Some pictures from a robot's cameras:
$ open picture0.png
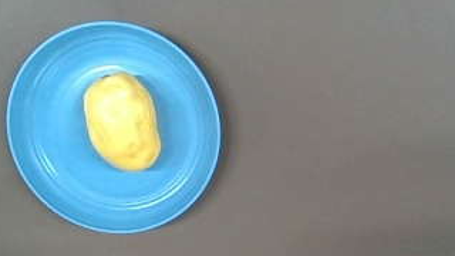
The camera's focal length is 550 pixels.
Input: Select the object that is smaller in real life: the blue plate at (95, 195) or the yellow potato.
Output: the yellow potato
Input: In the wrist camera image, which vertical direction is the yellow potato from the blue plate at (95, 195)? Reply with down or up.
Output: up
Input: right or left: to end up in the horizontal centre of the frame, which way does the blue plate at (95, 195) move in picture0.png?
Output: right
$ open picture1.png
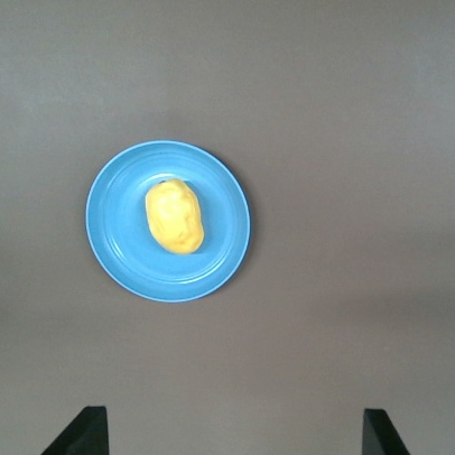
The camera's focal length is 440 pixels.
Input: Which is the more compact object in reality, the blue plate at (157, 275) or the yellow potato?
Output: the yellow potato
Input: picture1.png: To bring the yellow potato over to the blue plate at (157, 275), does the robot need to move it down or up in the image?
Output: down
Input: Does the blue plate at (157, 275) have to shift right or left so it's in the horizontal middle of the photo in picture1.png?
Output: right
